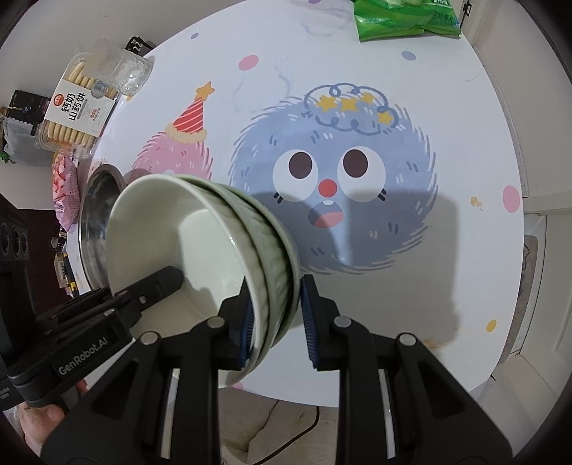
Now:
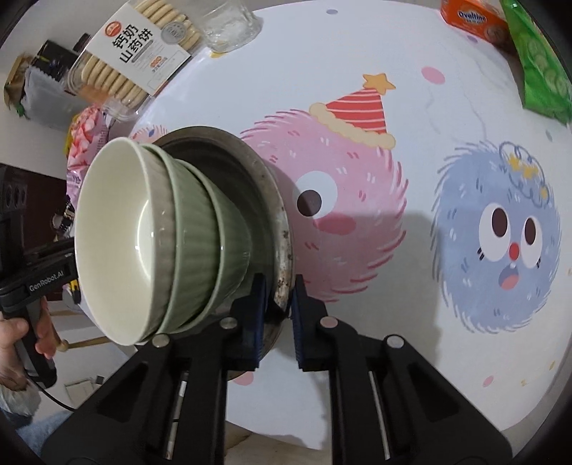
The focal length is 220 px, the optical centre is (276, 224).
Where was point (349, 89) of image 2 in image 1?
[187, 105]
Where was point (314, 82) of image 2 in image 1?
[170, 108]
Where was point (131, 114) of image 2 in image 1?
[88, 153]
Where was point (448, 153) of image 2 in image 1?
[245, 125]
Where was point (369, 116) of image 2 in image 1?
[194, 121]
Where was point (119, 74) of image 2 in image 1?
[72, 129]
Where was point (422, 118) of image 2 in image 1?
[228, 106]
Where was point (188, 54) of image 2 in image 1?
[114, 101]
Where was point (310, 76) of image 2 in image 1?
[169, 103]
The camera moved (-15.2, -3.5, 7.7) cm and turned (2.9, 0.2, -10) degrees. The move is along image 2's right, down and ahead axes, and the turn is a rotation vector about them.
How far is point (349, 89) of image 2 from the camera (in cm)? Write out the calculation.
In image 1: (187, 105)
Lens distortion: too large to triangulate
Depth ~ 16.1 cm
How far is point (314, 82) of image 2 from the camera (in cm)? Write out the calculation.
In image 1: (170, 108)
Lens distortion: too large to triangulate
Depth ~ 17.3 cm
